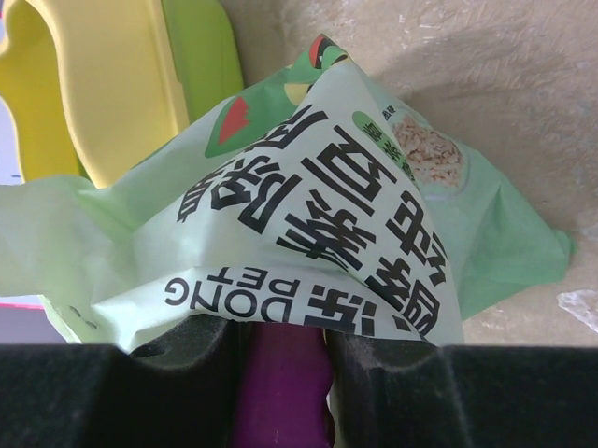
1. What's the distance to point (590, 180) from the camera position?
The range from the camera to point (590, 180) is 19.3 centimeters.
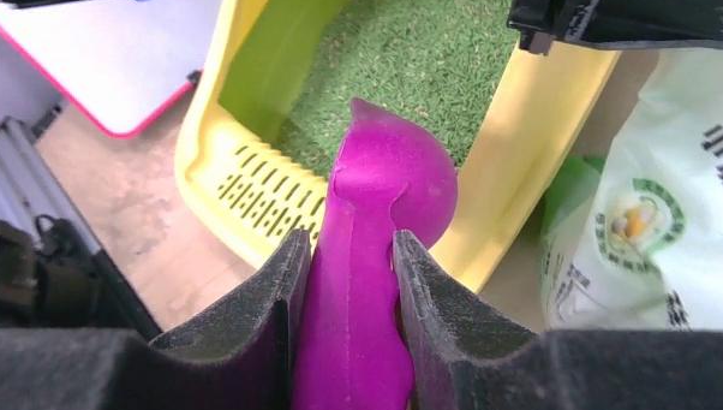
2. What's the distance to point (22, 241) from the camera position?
The range from the camera to point (22, 241) is 42.3 centimeters.
